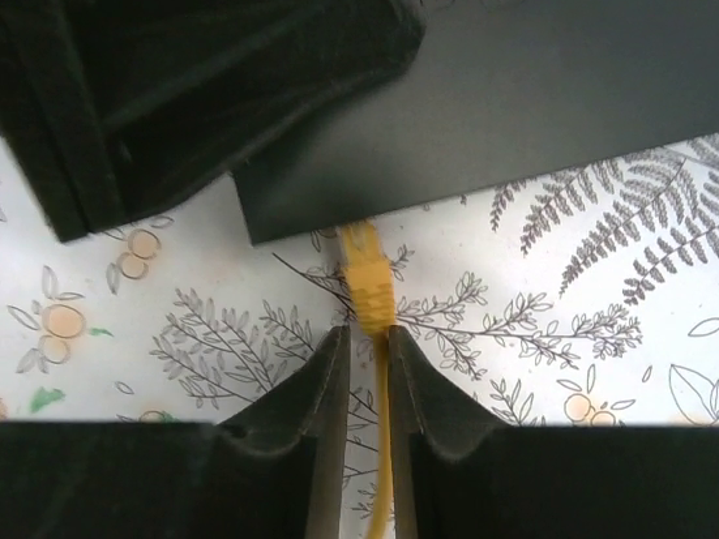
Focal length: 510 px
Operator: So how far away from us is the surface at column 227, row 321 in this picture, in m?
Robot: 0.165
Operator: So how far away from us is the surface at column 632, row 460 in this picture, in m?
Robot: 0.033
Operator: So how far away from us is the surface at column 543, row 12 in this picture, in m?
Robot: 0.128
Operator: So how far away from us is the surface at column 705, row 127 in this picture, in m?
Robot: 0.133
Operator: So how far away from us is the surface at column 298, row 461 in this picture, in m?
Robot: 0.055
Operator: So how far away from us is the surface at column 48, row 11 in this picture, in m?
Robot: 0.052
